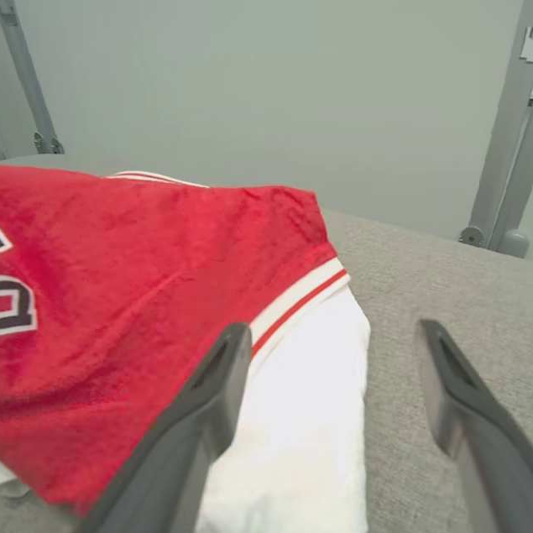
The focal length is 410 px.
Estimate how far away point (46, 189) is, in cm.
17.0
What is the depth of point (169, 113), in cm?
79.5
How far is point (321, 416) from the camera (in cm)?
17.2
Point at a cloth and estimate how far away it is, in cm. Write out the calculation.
Position in the image: (59, 282)
Endpoints: (74, 506), (90, 175)
Apparent size = √((90 − 74)² + (506 − 175)²) = 331 px
Real size ≈ 13.6 cm
Depth = focal length × real size ÷ apparent size = 410 × 13.6 ÷ 331 = 16.8 cm
